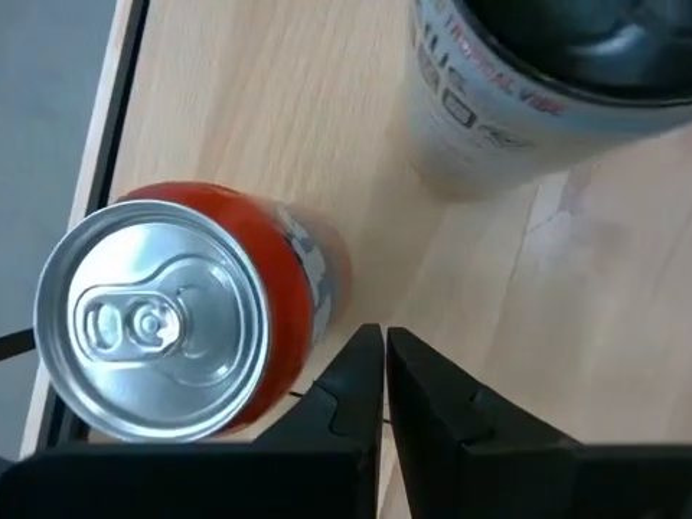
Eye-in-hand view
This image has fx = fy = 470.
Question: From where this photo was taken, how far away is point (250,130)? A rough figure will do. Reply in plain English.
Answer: As far as I can tell, point (250,130) is 22 cm from the camera.

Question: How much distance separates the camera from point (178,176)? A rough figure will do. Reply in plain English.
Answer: The estimated depth of point (178,176) from the camera is 22 cm.

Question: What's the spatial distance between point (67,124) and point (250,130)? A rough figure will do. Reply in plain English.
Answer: The straight-line distance between point (67,124) and point (250,130) is 115 cm.

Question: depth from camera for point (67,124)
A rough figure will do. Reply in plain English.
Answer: Measured from the camera, point (67,124) is 114 cm away.

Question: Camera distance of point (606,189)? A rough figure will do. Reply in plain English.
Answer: Relative to the camera, point (606,189) sits at a depth of 25 cm.

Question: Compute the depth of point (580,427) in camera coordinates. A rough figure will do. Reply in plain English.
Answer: Point (580,427) appears at a camera distance of 25 cm.

